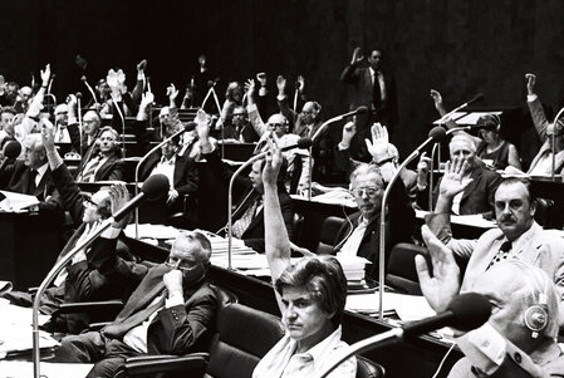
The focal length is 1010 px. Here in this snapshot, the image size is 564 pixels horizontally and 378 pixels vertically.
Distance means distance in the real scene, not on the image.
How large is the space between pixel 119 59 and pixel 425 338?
1662 centimetres

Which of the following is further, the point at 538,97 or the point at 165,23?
the point at 165,23

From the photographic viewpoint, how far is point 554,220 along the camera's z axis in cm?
704

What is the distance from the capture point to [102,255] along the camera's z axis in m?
4.79

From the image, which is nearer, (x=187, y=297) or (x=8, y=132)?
(x=187, y=297)

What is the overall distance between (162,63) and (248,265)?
15070 millimetres

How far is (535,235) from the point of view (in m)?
3.96

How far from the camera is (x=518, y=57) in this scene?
1169 cm

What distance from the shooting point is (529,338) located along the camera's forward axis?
229 cm

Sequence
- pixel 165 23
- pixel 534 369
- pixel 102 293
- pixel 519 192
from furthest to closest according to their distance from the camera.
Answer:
pixel 165 23, pixel 102 293, pixel 519 192, pixel 534 369

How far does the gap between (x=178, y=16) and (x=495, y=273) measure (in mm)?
17534

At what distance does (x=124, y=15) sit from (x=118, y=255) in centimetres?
1465

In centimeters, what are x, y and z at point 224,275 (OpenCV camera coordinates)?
(-26, 39, 455)

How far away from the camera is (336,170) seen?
12596mm

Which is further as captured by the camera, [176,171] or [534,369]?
[176,171]

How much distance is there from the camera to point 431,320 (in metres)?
1.41

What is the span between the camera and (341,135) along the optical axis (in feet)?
46.0

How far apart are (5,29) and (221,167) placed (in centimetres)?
1153

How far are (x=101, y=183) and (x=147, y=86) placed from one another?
9.09 m

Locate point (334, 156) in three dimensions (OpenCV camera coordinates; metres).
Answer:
(0.68, -0.42, 13.05)

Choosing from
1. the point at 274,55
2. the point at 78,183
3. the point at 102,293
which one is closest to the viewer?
the point at 102,293

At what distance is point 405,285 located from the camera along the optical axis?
4290 millimetres

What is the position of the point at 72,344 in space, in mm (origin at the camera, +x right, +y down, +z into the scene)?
(-887, 659, 4209)
